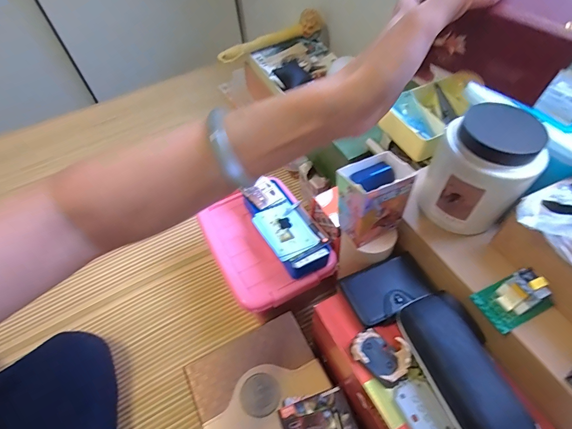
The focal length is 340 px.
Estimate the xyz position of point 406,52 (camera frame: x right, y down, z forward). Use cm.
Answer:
(7.5, -10.1, 21.3)

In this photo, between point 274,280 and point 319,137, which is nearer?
point 319,137

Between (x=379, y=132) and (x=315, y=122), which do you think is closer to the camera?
(x=315, y=122)

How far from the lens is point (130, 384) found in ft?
2.175

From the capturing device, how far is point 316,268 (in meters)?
0.586

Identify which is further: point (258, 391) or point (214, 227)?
point (214, 227)

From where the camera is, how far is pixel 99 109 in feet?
3.647

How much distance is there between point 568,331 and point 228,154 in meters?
0.401

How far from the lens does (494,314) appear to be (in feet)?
1.211

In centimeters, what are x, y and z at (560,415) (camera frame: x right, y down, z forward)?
(26.2, 19.2, 32.6)

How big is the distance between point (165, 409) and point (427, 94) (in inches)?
29.85

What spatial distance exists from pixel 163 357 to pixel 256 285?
276mm

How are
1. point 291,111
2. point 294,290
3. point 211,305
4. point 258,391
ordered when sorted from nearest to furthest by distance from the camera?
point 291,111 < point 258,391 < point 294,290 < point 211,305

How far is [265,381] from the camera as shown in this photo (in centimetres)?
52.6

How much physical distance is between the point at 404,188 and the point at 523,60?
0.195 m

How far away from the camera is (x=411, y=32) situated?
0.208m

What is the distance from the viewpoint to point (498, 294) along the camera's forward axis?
385 millimetres

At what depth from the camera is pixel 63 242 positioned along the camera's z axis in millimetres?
252

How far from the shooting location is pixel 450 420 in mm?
362

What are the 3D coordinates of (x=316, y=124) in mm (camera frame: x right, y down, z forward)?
(22, -63, 239)

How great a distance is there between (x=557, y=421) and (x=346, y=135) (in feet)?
1.124

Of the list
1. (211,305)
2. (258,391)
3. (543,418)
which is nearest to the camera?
(543,418)

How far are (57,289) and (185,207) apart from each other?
66.7 centimetres
